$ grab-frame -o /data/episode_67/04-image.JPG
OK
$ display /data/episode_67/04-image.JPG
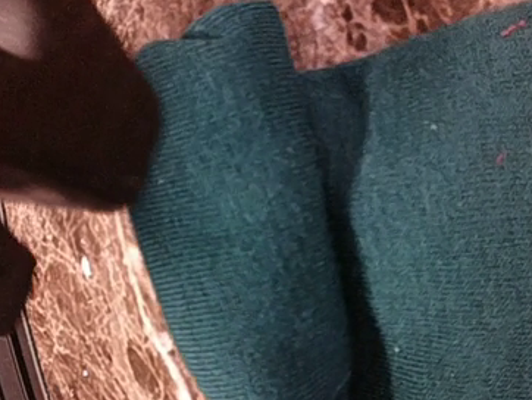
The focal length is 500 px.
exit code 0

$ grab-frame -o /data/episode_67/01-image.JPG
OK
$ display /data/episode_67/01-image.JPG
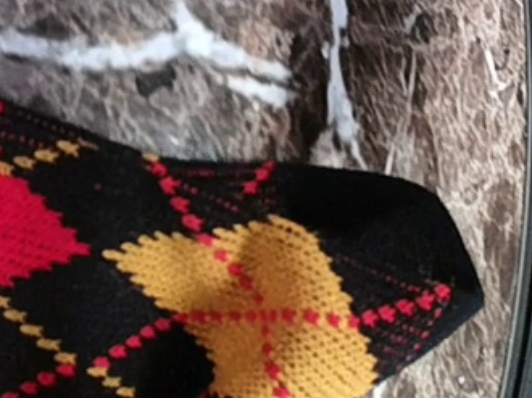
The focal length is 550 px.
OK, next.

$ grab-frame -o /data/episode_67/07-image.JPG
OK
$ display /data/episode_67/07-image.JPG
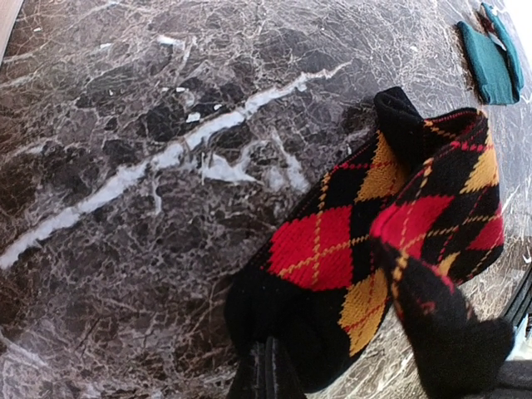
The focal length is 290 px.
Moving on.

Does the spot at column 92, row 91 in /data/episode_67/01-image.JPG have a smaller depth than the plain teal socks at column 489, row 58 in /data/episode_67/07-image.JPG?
Yep

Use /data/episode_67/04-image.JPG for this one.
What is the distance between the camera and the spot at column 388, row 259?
Approx. 7.4 cm

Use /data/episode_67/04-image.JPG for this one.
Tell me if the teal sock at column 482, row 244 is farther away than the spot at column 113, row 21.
Nope

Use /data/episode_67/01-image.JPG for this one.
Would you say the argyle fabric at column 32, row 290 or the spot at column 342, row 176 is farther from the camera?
The spot at column 342, row 176

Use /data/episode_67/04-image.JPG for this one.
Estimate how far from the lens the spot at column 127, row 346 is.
Approx. 12.3 cm

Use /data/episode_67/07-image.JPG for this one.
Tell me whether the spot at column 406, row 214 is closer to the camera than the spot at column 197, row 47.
Yep

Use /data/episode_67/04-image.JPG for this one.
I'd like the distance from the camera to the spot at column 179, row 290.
Approx. 7.1 cm

